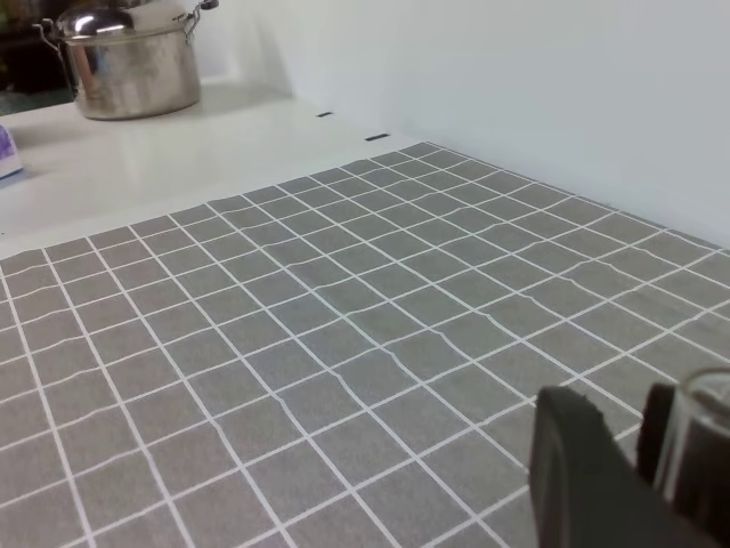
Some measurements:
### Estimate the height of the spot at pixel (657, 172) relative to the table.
43 millimetres

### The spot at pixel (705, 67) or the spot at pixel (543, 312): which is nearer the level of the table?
The spot at pixel (543, 312)

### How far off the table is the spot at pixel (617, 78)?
111 millimetres

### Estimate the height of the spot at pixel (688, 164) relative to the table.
56 millimetres

